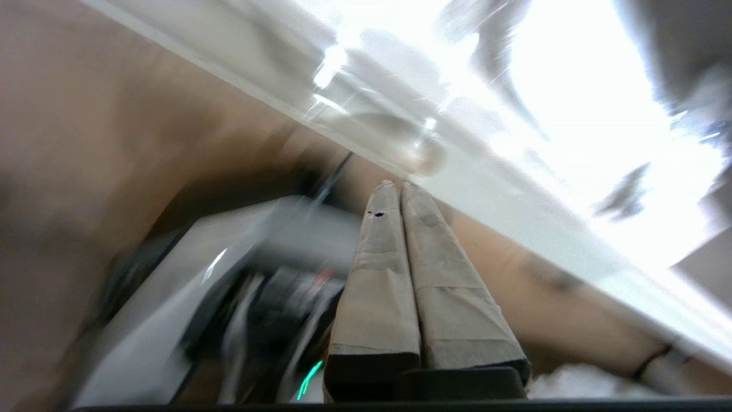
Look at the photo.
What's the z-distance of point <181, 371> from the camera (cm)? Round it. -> 67 cm
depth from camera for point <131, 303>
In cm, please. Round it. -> 60 cm
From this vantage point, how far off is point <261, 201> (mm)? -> 615 mm
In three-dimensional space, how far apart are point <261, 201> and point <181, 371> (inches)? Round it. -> 14 in
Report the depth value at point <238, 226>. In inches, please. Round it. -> 23 in
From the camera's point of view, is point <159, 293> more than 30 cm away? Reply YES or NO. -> YES
